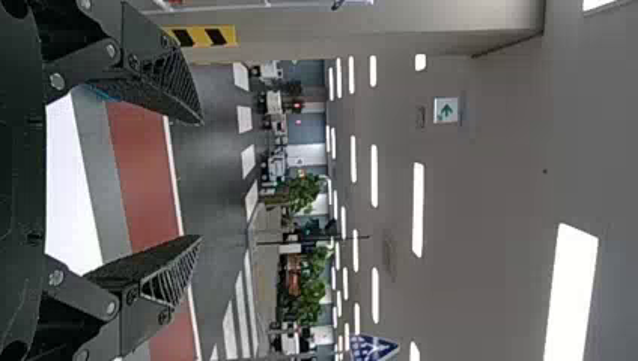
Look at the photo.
Input: The spot at [367, 113] or the lit green sign @ [447, 110], which one's closer?
Output: the lit green sign @ [447, 110]
Input: Say whether the spot at [360, 182] is located less than 6 meters from the camera that shot this.
Output: no
Input: I'm wondering how far the spot at [534, 41] is from the lit green sign @ [447, 110]. Give it in m. Round it.
Output: approx. 1.0 meters
